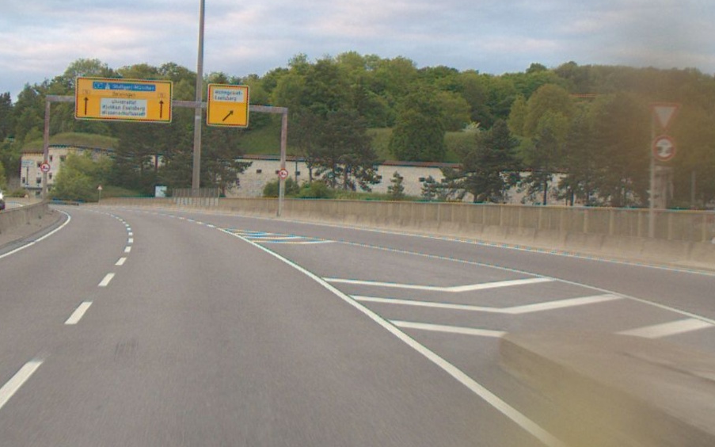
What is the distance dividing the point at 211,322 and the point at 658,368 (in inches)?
271

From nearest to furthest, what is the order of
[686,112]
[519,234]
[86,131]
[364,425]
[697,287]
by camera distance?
[364,425] < [697,287] < [686,112] < [519,234] < [86,131]

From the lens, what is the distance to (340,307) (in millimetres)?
17381

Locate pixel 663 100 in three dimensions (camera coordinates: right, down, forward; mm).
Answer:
(7479, -2890, 32077)

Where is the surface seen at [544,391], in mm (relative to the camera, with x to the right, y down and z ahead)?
(1465, 1263, 10256)

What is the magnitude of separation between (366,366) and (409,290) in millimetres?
8988

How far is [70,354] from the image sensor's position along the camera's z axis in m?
12.2

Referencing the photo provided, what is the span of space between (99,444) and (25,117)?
6943 cm

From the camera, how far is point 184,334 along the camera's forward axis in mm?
13963

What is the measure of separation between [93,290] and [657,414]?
1289 centimetres

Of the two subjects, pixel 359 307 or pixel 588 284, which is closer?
pixel 359 307

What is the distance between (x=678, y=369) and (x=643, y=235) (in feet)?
76.5

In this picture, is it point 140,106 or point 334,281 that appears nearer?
point 334,281

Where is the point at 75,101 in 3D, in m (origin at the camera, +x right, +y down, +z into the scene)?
(-16.75, -6.91, 74.86)

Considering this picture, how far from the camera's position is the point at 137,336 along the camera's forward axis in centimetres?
1368

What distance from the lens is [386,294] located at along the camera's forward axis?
19.9 meters

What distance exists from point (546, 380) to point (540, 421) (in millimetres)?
1515

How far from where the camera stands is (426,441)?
8215 millimetres

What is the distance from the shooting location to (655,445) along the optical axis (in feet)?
26.3

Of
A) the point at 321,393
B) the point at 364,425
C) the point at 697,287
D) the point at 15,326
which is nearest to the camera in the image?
the point at 364,425

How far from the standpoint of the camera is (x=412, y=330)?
14.8 m

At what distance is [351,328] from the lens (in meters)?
14.8

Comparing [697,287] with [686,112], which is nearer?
[697,287]
